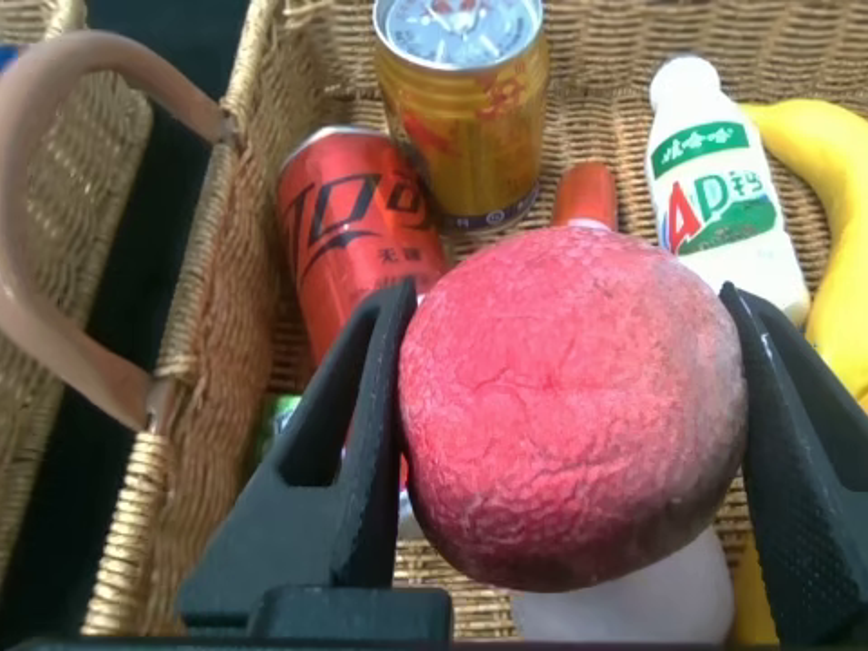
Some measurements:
How broad is the red fruit at pixel (568, 425), in mm? Reply in plain English. Answer: It measures about 60 mm.
Depth of the cans at pixel (380, 216) from the viewer, in mm? Reply in plain English. Answer: Looks like 210 mm.
How far off is the red fruit at pixel (568, 425) from the cans at pixel (380, 216), in mm? Reply in plain English. Answer: Around 144 mm.
